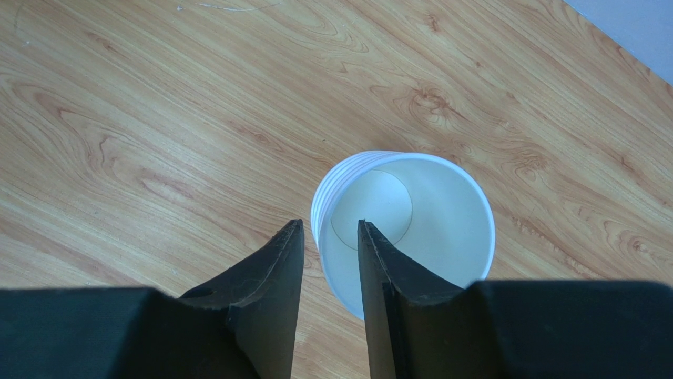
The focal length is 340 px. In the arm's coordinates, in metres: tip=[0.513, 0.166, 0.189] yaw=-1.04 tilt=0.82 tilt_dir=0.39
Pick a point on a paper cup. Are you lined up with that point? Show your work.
Paper cup: at (407, 191)
Spot straight below the gripper: (306, 194)
Offset right in the image ≈ 0.077 m
Offset up in the image ≈ 0.006 m
Image right, in the arm's axes = (cos(yaw), sin(yaw)) = (cos(-1.04), sin(-1.04)) = (0.506, -0.862)
Image up, in the arm's axes = (-sin(yaw), cos(yaw)) = (0.862, 0.506)
Move = offset right × image right + offset up × image up = 0.077 × (0.506, -0.862) + 0.006 × (0.862, 0.506) = (0.044, -0.063) m
New position = tip + move = (0.513, 0.166) + (0.044, -0.063) = (0.557, 0.103) m
Length of the move = √(0.044² + (-0.063)²) = 0.077 m
Lined up (within 0.02 m)? 0.077 ≥ 0.02, so no
